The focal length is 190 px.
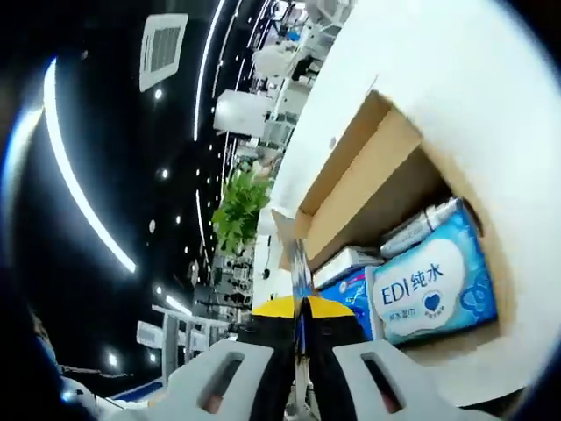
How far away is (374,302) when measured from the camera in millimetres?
177

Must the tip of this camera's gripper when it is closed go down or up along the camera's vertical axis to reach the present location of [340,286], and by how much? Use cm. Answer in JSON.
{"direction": "down", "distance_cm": 4.9}

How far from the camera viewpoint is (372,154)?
0.24m

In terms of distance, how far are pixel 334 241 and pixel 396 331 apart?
0.464ft

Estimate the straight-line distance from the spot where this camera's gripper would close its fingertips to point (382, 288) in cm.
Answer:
9.6

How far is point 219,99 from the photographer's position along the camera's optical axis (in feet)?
13.97

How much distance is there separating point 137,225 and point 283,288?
9.276 ft

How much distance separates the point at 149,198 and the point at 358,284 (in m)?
3.42

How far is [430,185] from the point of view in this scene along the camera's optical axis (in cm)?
15.4

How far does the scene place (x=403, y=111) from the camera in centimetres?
23.7

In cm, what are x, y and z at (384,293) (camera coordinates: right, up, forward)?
(9.4, -8.3, 16.7)

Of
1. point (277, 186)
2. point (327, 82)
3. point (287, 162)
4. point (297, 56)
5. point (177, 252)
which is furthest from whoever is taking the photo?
point (177, 252)

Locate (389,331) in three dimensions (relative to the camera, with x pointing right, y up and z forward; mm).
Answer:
(101, -125, 152)

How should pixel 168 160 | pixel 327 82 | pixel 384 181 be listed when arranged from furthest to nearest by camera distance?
pixel 168 160 > pixel 327 82 > pixel 384 181

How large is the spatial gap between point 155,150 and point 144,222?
4.012ft

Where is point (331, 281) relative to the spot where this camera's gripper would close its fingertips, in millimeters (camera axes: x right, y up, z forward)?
(46, -50, 149)

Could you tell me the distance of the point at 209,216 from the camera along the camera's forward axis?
209.28 inches

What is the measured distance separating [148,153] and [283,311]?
10.694ft

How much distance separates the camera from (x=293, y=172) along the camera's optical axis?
2.911 ft

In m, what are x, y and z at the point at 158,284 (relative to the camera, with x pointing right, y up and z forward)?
(-2.721, -1.383, 2.722)

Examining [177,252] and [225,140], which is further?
[225,140]

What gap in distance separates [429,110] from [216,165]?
594.6 centimetres

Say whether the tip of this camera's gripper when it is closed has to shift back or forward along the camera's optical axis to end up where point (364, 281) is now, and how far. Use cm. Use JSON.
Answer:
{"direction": "forward", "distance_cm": 8.0}

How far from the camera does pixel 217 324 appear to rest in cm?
176.1

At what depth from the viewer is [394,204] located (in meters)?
0.18

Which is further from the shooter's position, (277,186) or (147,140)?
(147,140)
